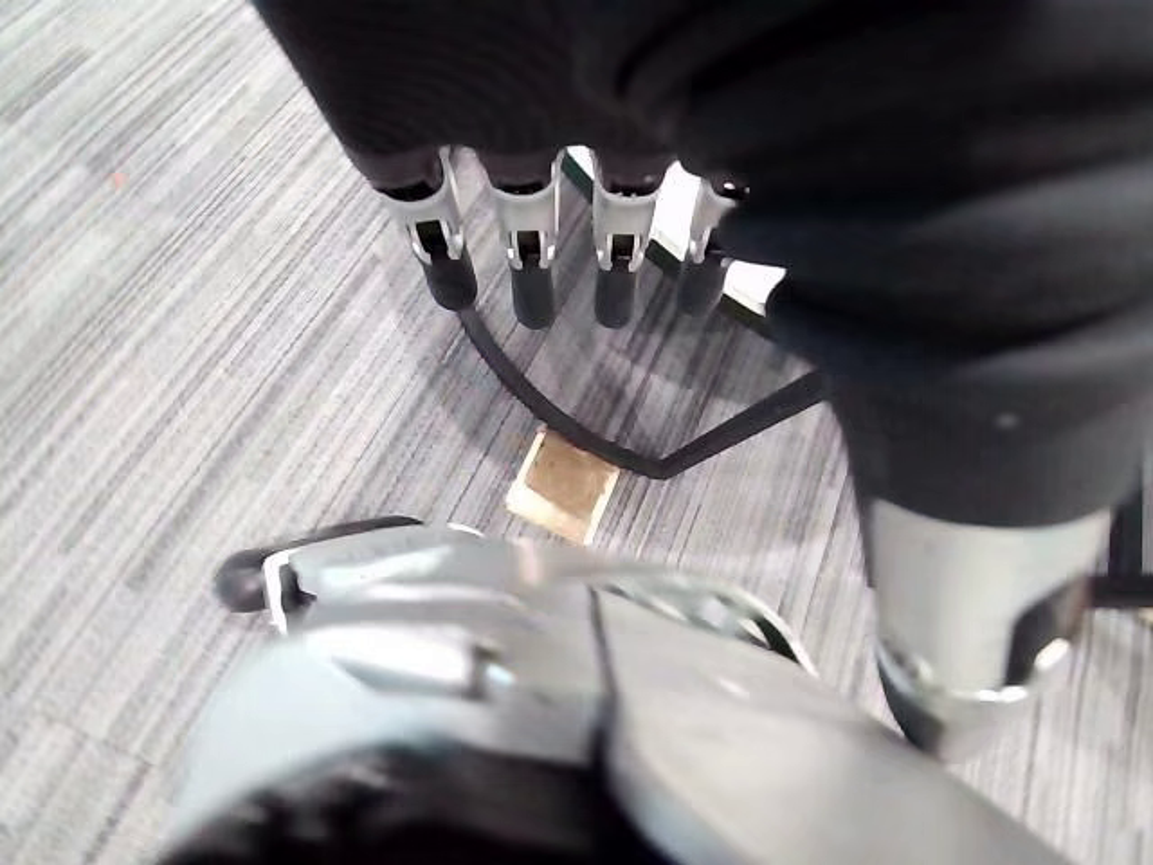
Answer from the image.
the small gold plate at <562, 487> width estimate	105 millimetres
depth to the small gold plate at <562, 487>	617 millimetres
